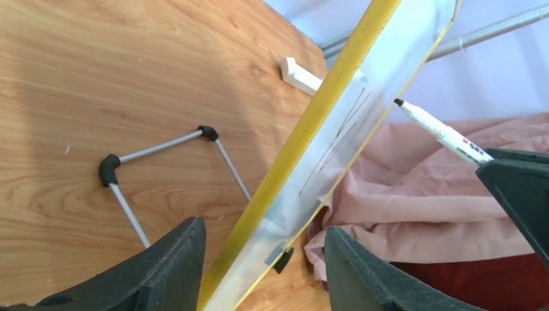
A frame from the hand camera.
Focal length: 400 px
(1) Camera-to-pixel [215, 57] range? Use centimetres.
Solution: 47.4 centimeters
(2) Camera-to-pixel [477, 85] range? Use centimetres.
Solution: 82.5 centimeters
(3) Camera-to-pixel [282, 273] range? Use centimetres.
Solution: 45.6 centimeters
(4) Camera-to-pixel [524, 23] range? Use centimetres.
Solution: 63.9 centimeters
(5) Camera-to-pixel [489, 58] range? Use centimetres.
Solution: 81.7 centimeters
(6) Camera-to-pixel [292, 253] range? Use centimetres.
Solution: 48.0 centimeters
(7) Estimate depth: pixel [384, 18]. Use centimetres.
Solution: 10.9 centimeters
